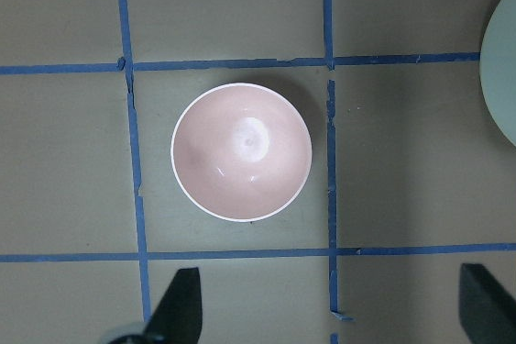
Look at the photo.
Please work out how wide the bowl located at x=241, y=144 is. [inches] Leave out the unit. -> 6.1
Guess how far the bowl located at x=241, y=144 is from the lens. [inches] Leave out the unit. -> 20.2
